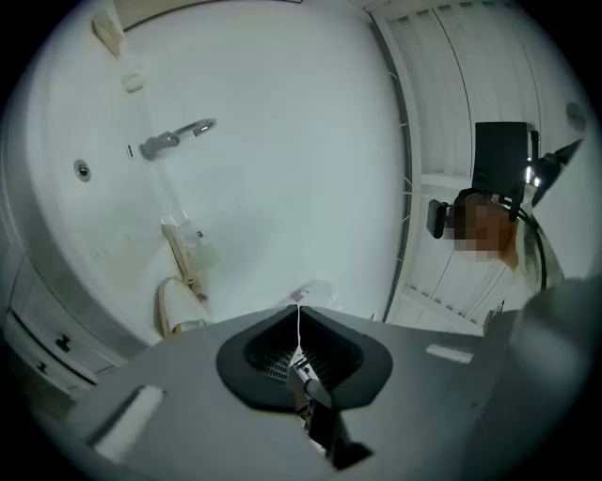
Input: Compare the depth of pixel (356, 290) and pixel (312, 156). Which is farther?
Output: pixel (356, 290)
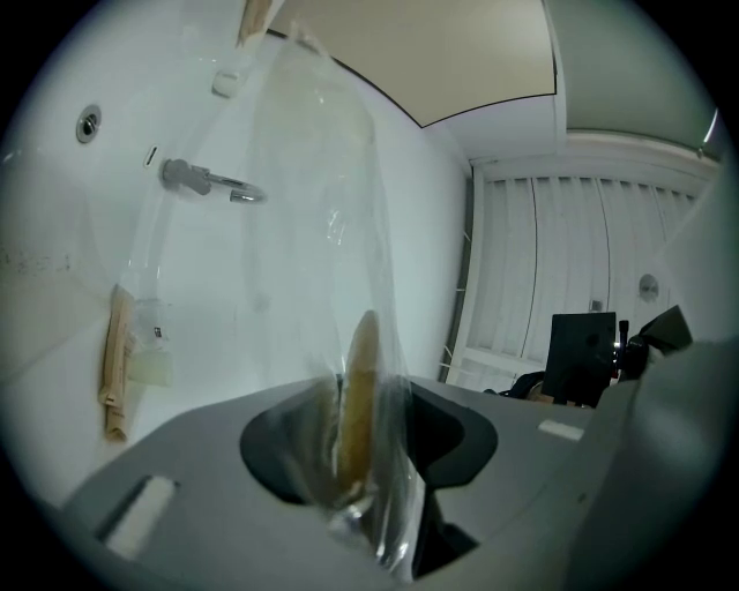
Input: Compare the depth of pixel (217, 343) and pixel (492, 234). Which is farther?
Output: pixel (492, 234)
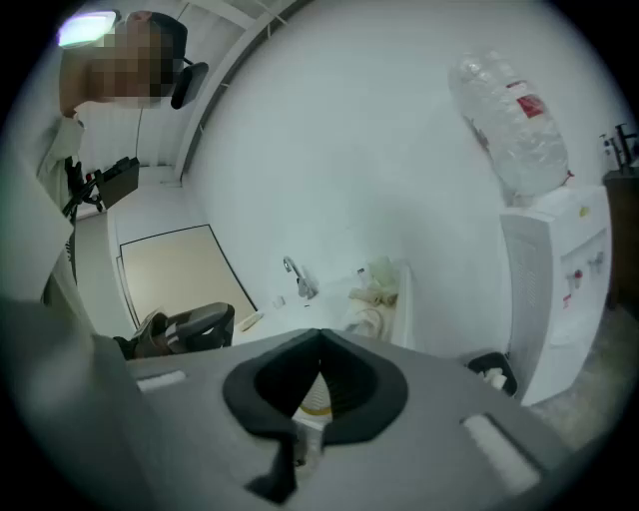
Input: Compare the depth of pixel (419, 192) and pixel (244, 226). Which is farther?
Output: pixel (244, 226)
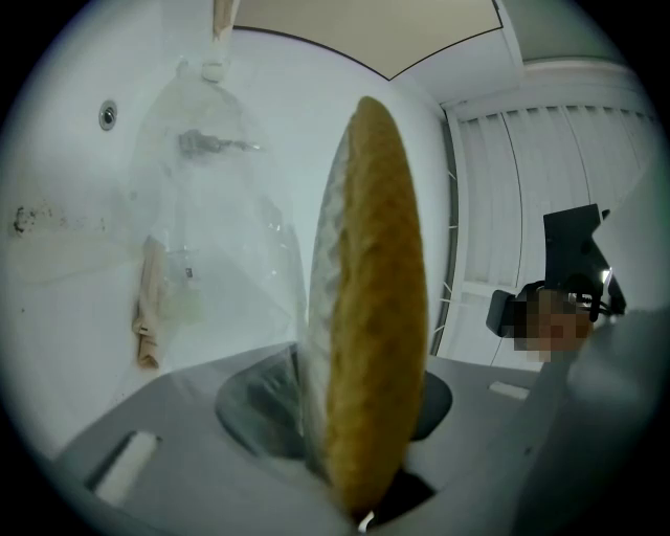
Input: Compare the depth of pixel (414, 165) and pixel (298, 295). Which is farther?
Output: pixel (414, 165)
